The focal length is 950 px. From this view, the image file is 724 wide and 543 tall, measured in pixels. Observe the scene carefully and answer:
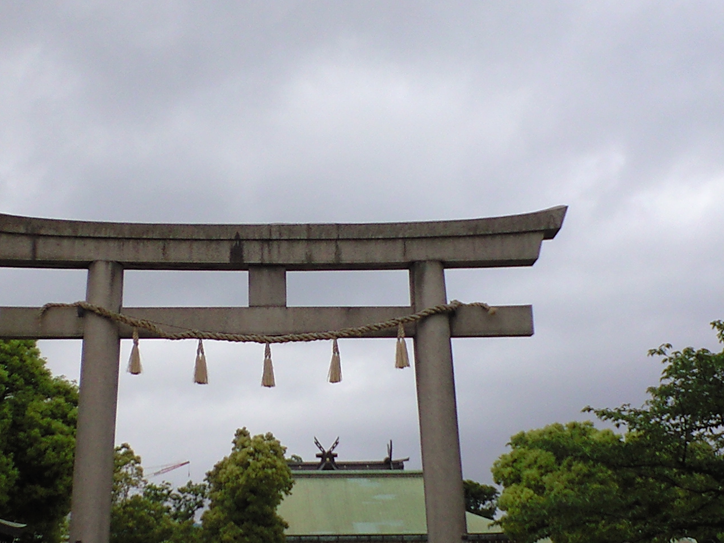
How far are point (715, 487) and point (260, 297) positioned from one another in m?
6.93

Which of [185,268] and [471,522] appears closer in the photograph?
[185,268]

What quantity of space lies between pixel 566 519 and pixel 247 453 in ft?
43.9

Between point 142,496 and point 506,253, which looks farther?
point 142,496

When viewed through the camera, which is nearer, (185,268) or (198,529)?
(185,268)

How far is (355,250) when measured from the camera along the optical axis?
14026mm

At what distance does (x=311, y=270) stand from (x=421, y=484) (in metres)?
22.8

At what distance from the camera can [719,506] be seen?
536 inches

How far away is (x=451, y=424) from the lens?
1342 cm

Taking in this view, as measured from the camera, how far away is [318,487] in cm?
3527

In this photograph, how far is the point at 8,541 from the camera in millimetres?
19653

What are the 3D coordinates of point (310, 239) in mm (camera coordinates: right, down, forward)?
(-769, -451, 13956)

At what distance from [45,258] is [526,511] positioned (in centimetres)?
808

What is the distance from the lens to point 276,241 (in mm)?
13902

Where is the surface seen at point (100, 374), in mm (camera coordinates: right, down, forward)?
(-3708, 1461, 13195)

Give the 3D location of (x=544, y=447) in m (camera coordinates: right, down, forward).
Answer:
(2.68, 2.61, 14.13)

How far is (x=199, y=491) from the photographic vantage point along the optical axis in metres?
28.5

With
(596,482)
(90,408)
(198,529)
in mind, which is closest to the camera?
(90,408)

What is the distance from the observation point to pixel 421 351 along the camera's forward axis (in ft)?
45.5

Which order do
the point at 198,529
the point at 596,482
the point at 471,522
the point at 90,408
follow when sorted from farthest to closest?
the point at 471,522, the point at 198,529, the point at 596,482, the point at 90,408

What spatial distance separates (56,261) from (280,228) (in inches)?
129

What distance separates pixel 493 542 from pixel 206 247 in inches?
601

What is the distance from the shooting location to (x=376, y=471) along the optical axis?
122ft
